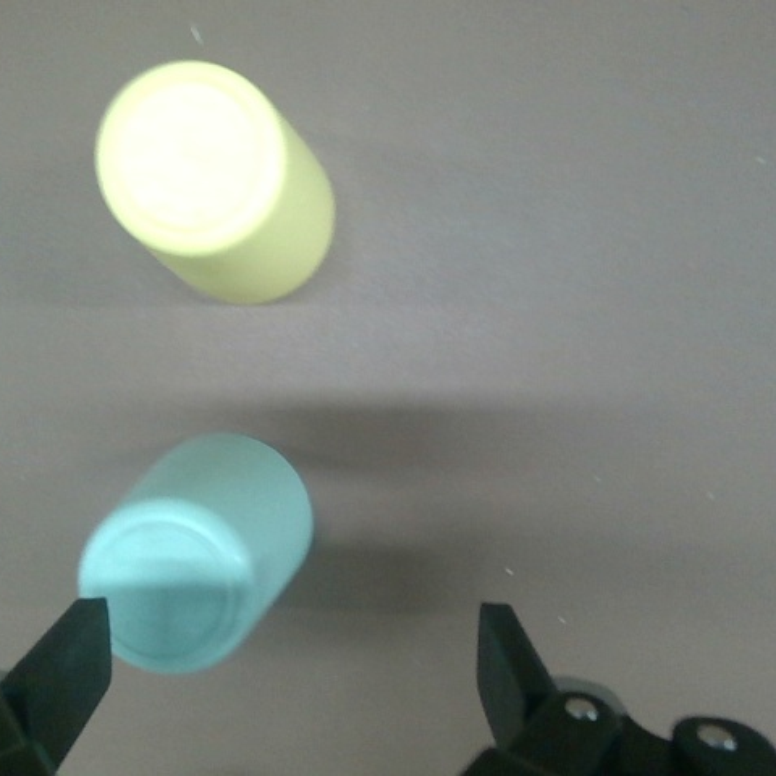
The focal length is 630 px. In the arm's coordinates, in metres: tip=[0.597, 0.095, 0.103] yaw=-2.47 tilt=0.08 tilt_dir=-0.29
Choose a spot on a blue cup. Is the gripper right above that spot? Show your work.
Blue cup: at (202, 545)
Spot straight below the gripper: (327, 516)
Error right in the image ≈ -0.031 m
Error up in the image ≈ 0.013 m, ignoring height (the point only appears below the landing spot because of the viewpoint)
Image right, in the arm's axes = (cos(yaw), sin(yaw)) = (cos(-2.47), sin(-2.47)) = (-0.783, -0.622)
Image up, in the arm's axes = (-sin(yaw), cos(yaw)) = (0.622, -0.783)
Move = error right · image right + error up · image up = -0.031 · (-0.783, -0.622) + 0.013 · (0.622, -0.783) = (0.032, 0.009) m
Goal = tip + move = (0.597, 0.095) + (0.032, 0.009) = (0.629, 0.104) m
Distance to move = √(0.032² + 0.009²) = 0.033 m
Lined up (within 0.02 m)? 0.033 ≥ 0.02, so no
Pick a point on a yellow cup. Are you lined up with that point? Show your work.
Yellow cup: at (210, 178)
Spot straight below the gripper: (327, 516)
Error right in the image ≈ -0.027 m
Error up in the image ≈ 0.121 m
Image right, in the arm's axes = (cos(yaw), sin(yaw)) = (cos(-2.47), sin(-2.47)) = (-0.783, -0.622)
Image up, in the arm's axes = (-sin(yaw), cos(yaw)) = (0.622, -0.783)
Move = error right · image right + error up · image up = -0.027 · (-0.783, -0.622) + 0.121 · (0.622, -0.783) = (0.096, -0.078) m
Goal = tip + move = (0.597, 0.095) + (0.096, -0.078) = (0.693, 0.017) m
Distance to move = √(0.096² + (-0.078)²) = 0.124 m
Lined up (within 0.02 m)? 0.124 ≥ 0.02, so no
